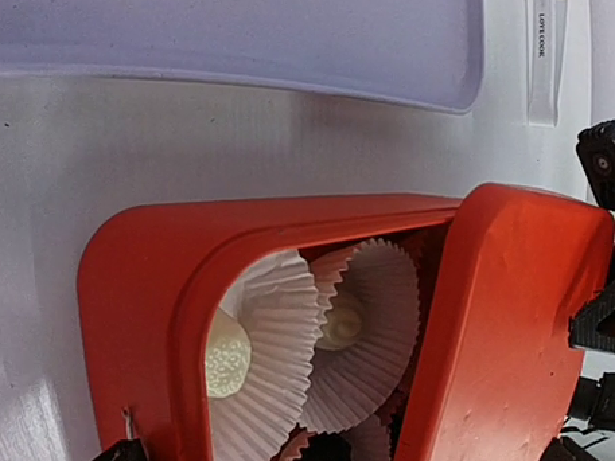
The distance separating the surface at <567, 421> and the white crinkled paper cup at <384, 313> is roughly 52.7 centimeters.
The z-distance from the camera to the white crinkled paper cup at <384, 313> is 17.2 centimeters.
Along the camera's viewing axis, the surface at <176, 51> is 12.4 centimeters out.
